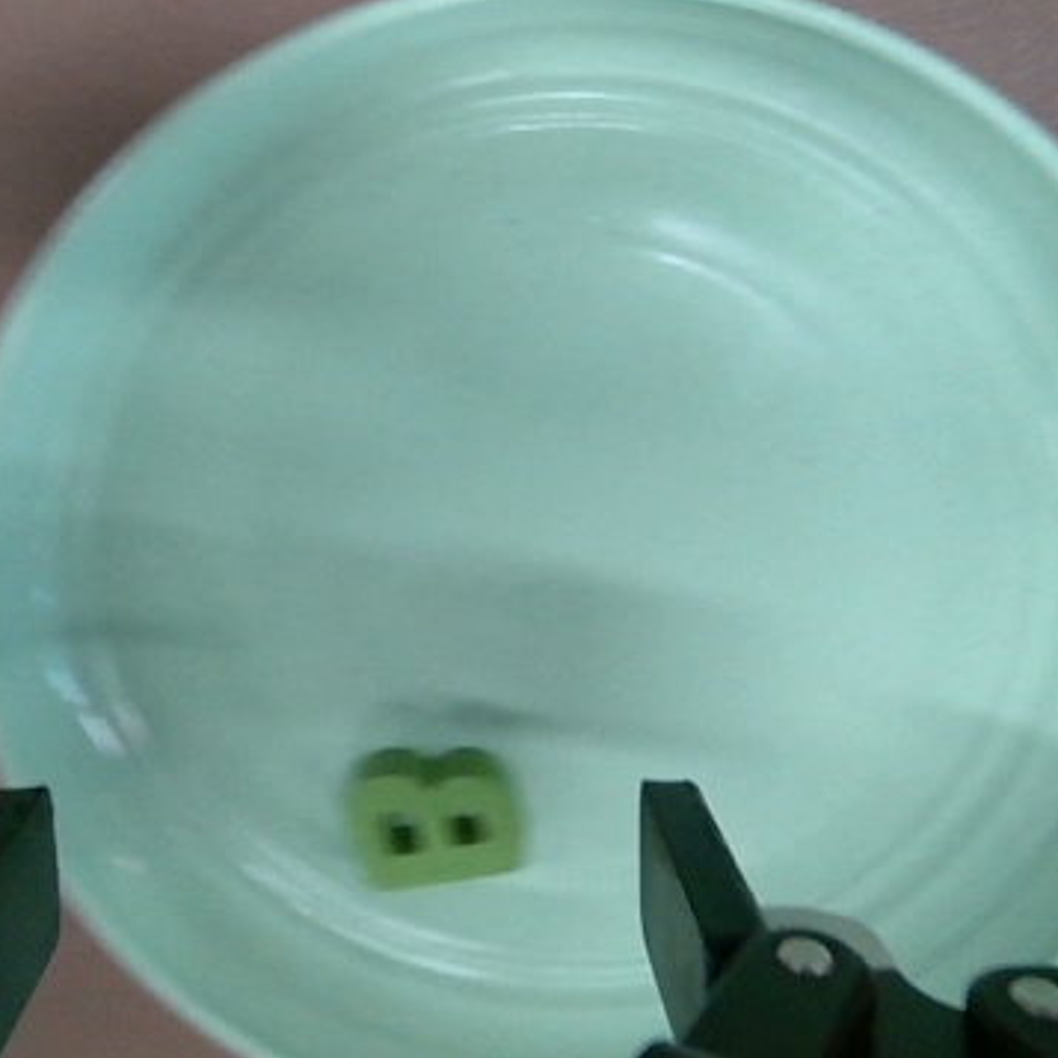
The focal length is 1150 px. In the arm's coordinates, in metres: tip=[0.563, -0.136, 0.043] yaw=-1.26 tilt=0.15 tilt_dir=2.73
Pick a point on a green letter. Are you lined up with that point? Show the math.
Green letter: pixel (437, 816)
Where the gripper would land: (383, 675)
Error right in the image ~ 0.010 m
Error up in the image ~ -0.023 m
Image right, in the arm's axes = (cos(yaw), sin(yaw)) = (cos(-1.26), sin(-1.26)) = (0.306, -0.952)
Image up, in the arm's axes = (-sin(yaw), cos(yaw)) = (0.952, 0.306)
Move = error right * image right + error up * image up = 0.010 * (0.306, -0.952) + (-0.023) * (0.952, 0.306) = (-0.019, -0.017) m
Goal = tip + move = (0.563, -0.136) + (-0.019, -0.017) = (0.544, -0.153) m
Distance to move = sqrt((-0.019)**2 + (-0.017)**2) = 0.025 m
Lined up (within 0.02 m)? 0.025 >= 0.02, so no
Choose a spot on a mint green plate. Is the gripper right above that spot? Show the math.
Mint green plate: pixel (653, 366)
Where the gripper would land: (383, 675)
Error right in the image ~ 0.046 m
Error up in the image ~ 0.058 m
Image right, in the arm's axes = (cos(yaw), sin(yaw)) = (cos(-1.26), sin(-1.26)) = (0.306, -0.952)
Image up, in the arm's axes = (-sin(yaw), cos(yaw)) = (0.952, 0.306)
Move = error right * image right + error up * image up = 0.046 * (0.306, -0.952) + 0.058 * (0.952, 0.306) = (0.069, -0.026) m
Goal = tip + move = (0.563, -0.136) + (0.069, -0.026) = (0.632, -0.162) m
Distance to move = sqrt(0.069**2 + (-0.026)**2) = 0.074 m
Lined up (within 0.02 m)? 0.074 >= 0.02, so no
